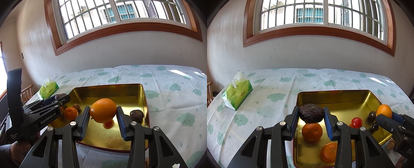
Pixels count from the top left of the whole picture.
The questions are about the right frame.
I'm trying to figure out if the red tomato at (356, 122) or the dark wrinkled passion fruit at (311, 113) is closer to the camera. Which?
The dark wrinkled passion fruit is closest.
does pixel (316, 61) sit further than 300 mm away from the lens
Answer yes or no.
yes
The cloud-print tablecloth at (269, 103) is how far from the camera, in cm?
Estimated at 22.9 cm.
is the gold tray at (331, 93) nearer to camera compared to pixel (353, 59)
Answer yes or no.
yes
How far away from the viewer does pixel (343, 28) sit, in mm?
About 483 mm from the camera.
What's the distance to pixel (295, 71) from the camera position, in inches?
The depth is 17.1 in.
